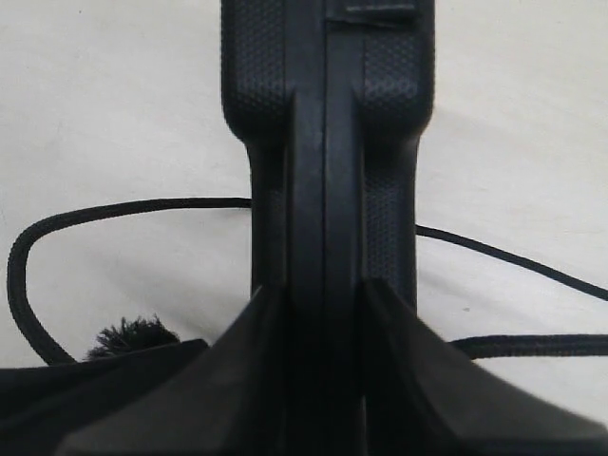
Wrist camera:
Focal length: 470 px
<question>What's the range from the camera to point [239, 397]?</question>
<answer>67 millimetres</answer>
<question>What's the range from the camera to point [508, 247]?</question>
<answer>316 millimetres</answer>
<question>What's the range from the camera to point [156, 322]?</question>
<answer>320 millimetres</answer>
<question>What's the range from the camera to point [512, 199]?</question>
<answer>317 millimetres</answer>
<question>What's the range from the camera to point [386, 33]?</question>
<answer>116 millimetres</answer>
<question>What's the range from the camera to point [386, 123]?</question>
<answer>118 millimetres</answer>
